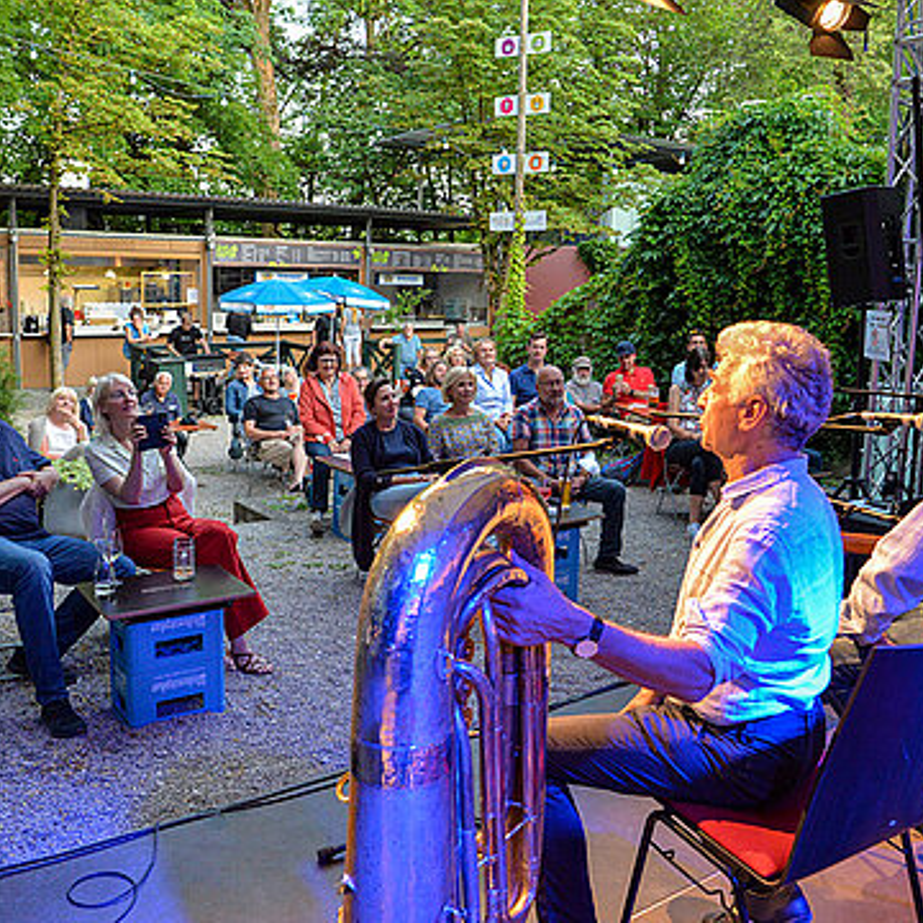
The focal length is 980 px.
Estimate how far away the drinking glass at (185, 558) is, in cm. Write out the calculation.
Edge pixels: (183, 535), (183, 582)
Actual span ≈ 19.8 cm
Apparent span = 582 - 535 = 47 px
Distance from the camera = focal length × actual span / apparent span = 980 × 19.8 / 47 = 412.9 cm
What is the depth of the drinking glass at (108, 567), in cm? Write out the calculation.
Edge pixels: (106, 537), (106, 597)
Actual span ≈ 25.0 cm
Apparent span = 597 - 537 = 60 px
Distance from the camera = focal length × actual span / apparent span = 980 × 25.0 / 60 = 408.3 cm
